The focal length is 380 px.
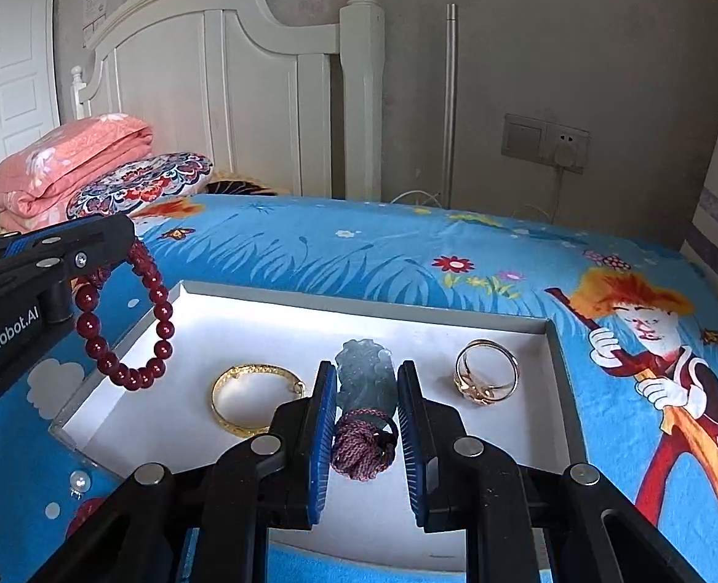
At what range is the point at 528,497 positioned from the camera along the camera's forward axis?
0.204 ft

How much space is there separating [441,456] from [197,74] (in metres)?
1.160

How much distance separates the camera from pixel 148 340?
254 millimetres

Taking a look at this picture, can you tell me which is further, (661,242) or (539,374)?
(661,242)

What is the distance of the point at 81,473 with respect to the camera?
16.3 cm

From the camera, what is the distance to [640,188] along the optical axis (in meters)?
0.594

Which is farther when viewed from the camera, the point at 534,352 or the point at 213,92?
the point at 213,92

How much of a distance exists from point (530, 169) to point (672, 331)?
51.7 centimetres

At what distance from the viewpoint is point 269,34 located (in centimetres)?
74.0

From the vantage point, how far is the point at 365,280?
1.150ft

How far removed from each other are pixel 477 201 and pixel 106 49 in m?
1.476

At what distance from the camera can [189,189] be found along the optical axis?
726 millimetres

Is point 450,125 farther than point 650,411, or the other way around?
point 450,125

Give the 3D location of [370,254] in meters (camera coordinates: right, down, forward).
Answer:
(0.011, -0.038, 0.390)

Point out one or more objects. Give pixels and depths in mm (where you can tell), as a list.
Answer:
- bead bracelet (133,328)
- upright jade pendant (366,377): 117 mm

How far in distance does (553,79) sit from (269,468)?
78.2cm

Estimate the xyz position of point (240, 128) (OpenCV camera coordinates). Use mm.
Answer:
(-322, -436, 922)

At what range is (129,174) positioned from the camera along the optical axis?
2.518 feet
